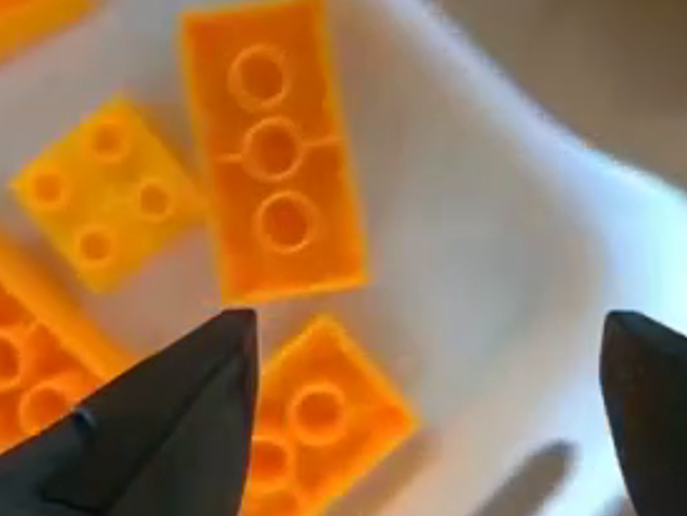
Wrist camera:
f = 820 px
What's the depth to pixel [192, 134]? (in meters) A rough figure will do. I'd estimate 0.19 meters.
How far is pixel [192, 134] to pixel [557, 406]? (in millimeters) I'd say 112 millimeters.
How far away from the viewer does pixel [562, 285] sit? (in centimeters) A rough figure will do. About 20 centimeters.
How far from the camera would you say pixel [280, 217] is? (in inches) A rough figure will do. Pixel [280, 217] sits about 7 inches away.
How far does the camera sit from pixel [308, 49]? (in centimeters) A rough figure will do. I'd estimate 18 centimeters.
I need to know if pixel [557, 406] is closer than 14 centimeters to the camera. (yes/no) No.
